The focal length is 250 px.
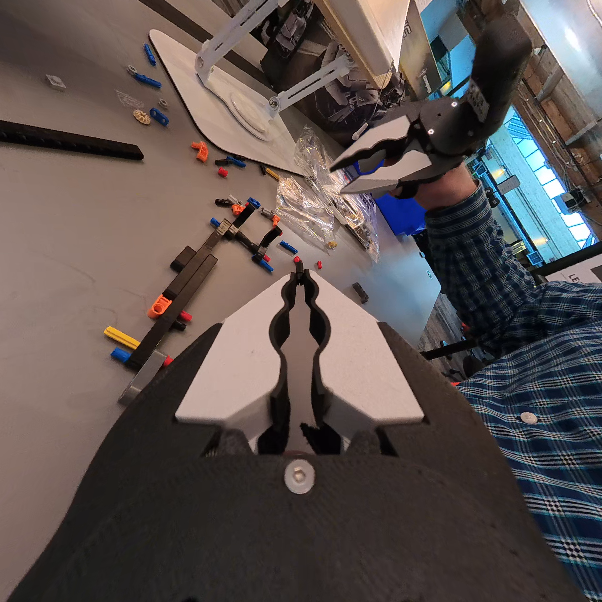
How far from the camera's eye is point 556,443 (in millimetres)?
200

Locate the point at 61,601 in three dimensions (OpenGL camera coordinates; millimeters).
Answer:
(-34, -43, -36)

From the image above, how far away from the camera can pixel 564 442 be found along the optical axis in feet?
0.650

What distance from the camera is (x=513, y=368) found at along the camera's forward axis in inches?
12.09

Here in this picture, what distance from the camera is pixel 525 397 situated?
0.829 ft

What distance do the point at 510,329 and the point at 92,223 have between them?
21.82 inches

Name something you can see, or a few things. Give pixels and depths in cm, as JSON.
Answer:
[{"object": "bags", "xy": [306, 211], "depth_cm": 37.7}, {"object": "long black beam", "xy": [65, 143], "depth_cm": 15.9}, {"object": "blue bin", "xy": [400, 211], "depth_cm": 68.0}]

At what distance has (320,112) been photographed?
23.58 inches

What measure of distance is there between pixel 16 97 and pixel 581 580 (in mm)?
430

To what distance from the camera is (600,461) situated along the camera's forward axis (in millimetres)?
177

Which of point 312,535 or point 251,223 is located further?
point 251,223

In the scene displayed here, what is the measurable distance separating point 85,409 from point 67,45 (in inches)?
10.98

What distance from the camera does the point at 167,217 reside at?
7.74 inches

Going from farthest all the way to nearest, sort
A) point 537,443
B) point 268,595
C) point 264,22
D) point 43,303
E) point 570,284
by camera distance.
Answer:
point 264,22 > point 570,284 > point 537,443 > point 43,303 > point 268,595

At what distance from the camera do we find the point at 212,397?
6.8cm

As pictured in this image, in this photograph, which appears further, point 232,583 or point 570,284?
point 570,284

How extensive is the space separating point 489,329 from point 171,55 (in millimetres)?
604

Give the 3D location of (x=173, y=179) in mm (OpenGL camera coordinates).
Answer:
(-110, 105, -218)
